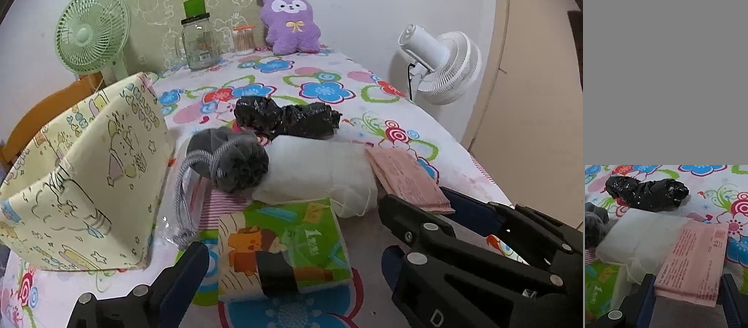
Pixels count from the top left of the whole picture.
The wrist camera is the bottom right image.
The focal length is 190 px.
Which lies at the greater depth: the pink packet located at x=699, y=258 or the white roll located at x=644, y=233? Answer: the white roll
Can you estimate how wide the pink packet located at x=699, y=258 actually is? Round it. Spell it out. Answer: four centimetres
